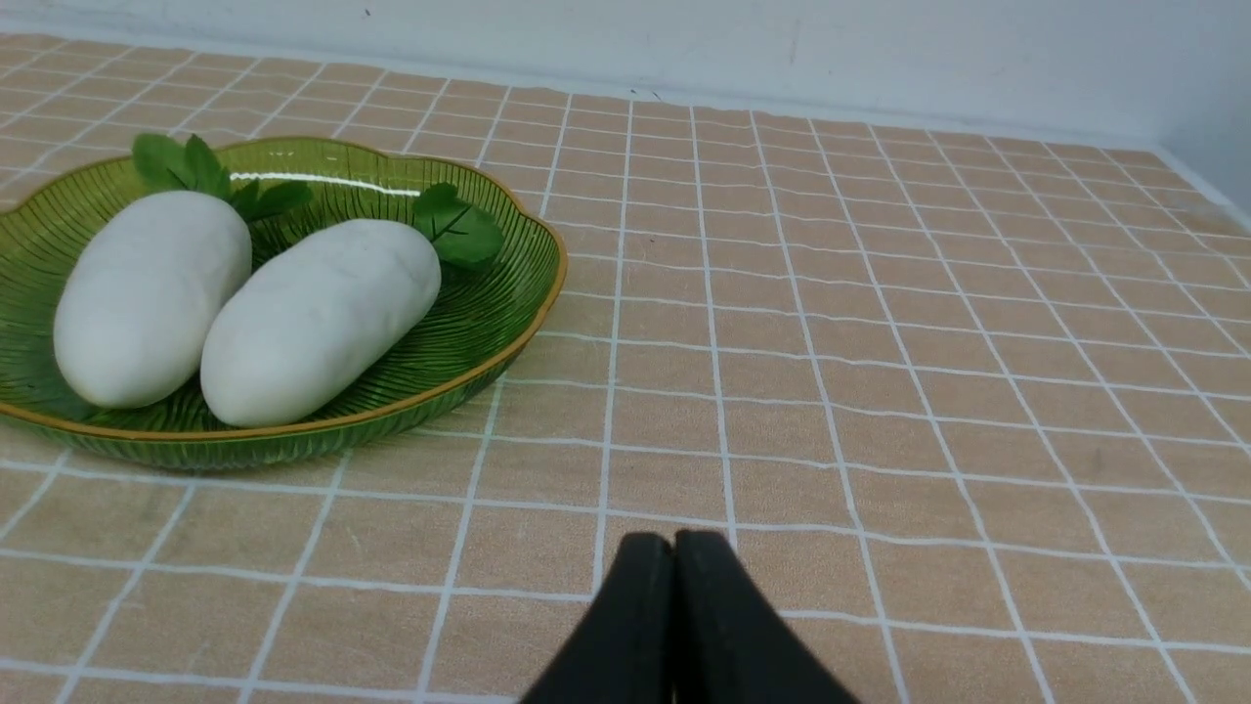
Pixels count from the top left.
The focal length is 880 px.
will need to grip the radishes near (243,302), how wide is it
6 cm
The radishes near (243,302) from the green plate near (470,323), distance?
10 cm
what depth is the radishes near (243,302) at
33 cm
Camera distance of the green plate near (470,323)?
41 cm
